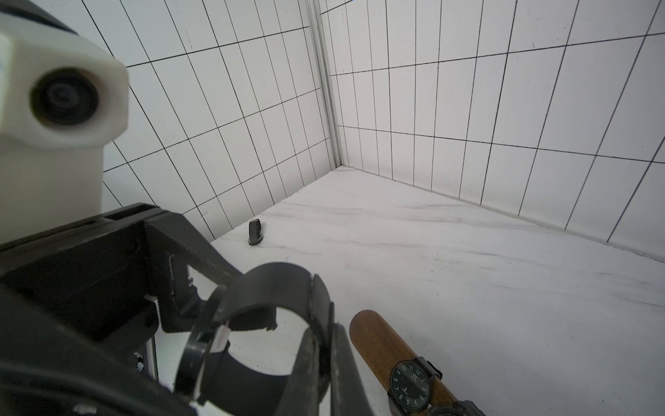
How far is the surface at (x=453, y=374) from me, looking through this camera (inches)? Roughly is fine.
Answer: Maybe 12 inches.
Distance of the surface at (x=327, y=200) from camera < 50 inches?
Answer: Yes.
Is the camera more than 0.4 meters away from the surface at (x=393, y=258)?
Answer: Yes.
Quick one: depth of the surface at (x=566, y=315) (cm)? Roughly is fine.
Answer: 34 centimeters.
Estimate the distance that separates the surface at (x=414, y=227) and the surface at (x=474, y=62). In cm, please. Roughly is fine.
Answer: Straight line: 34 centimeters.
